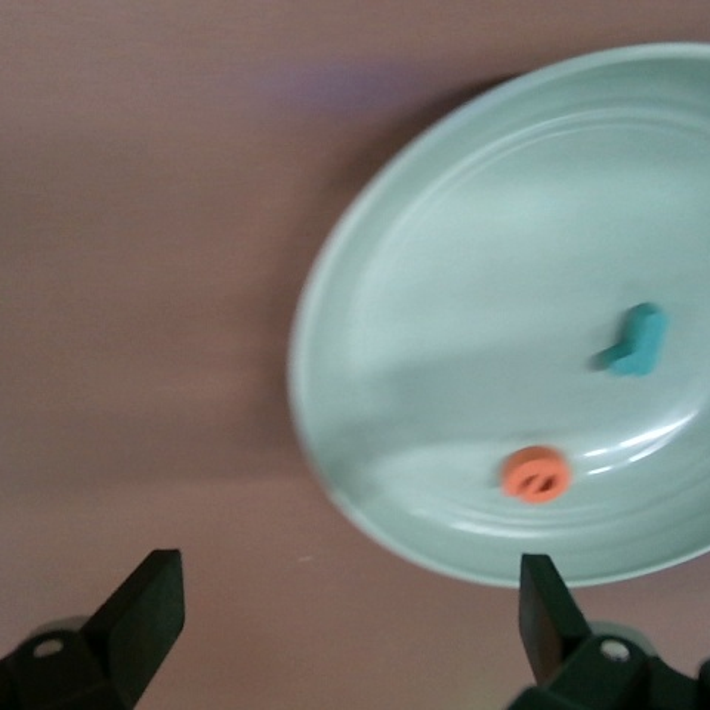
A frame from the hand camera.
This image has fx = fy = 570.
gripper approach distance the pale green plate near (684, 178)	2.1 cm
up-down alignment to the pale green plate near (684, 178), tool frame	up 11.2 cm
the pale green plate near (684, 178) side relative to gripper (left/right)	right
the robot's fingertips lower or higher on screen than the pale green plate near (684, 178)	lower
